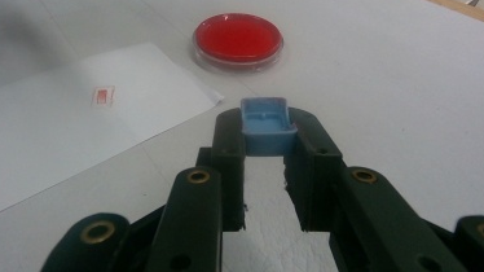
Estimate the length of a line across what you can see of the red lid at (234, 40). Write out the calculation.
True size ≈ 7.5 cm
Opposite edges: (194, 40), (281, 40)
Apparent size = 281 − 194 = 87 px
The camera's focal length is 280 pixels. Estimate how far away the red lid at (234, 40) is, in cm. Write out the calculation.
Distance = focal length × true size ÷ apparent size = 280 × 7.5 ÷ 87 = 24.1 cm
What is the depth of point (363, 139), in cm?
19.1
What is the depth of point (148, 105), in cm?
20.2
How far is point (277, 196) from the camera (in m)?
0.158
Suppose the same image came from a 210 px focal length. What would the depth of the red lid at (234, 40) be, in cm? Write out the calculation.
Distance = focal length × true size ÷ apparent size = 210 × 7.5 ÷ 87 = 18.1 cm
